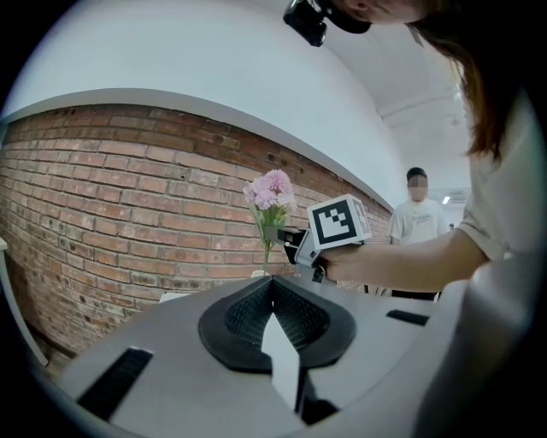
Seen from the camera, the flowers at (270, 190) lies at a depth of 26.1 centimetres.
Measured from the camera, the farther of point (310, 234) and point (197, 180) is point (197, 180).
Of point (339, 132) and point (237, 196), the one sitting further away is point (339, 132).
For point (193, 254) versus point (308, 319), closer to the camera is point (308, 319).
